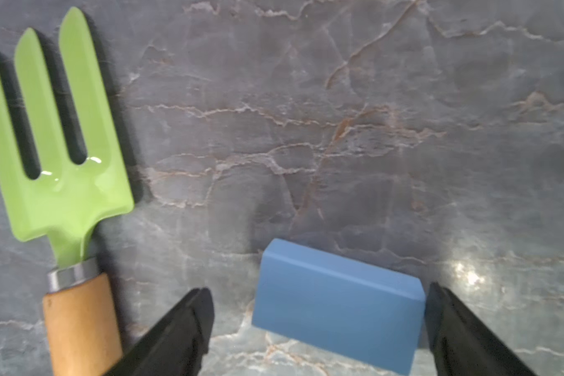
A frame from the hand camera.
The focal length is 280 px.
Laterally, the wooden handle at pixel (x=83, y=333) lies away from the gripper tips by 9 centimetres to the left.
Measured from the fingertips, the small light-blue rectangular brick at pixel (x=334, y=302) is 1 centimetre away.
